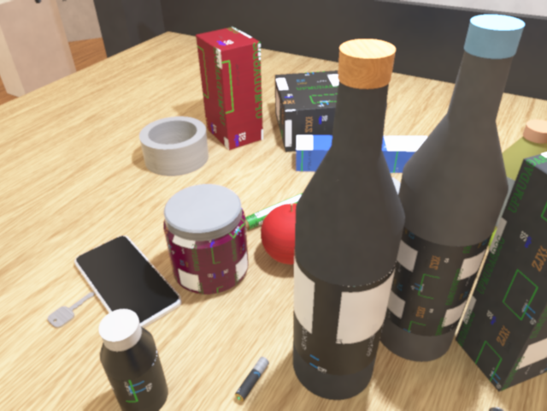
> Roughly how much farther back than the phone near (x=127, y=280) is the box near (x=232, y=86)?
Roughly 17.1 cm
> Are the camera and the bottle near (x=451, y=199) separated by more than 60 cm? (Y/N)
N
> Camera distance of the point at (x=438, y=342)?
Roughly 42.4 cm
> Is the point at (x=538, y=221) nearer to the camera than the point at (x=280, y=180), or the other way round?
The point at (x=538, y=221)
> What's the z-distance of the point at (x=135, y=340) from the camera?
Roughly 35.1 cm
